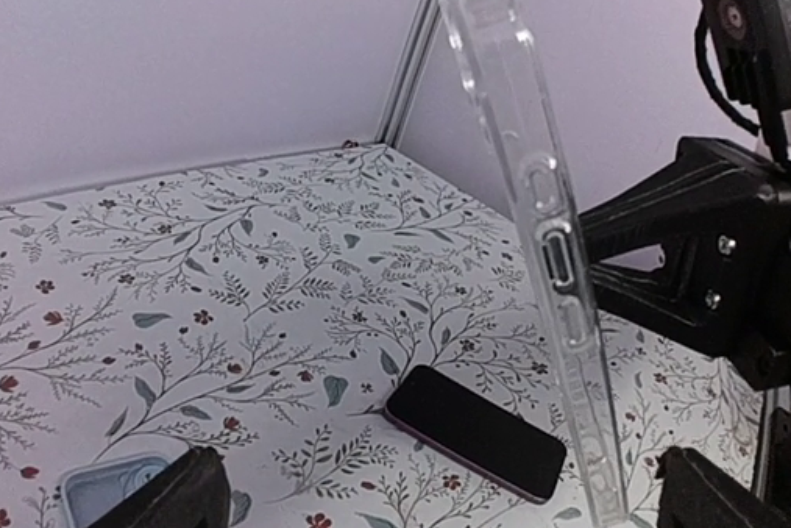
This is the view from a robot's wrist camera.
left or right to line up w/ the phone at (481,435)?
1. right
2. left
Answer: 1.
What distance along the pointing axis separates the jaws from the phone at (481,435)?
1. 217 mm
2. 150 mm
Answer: 1.
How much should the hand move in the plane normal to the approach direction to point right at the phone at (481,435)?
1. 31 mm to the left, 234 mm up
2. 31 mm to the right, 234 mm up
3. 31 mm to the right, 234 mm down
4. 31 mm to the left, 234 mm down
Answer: 3.
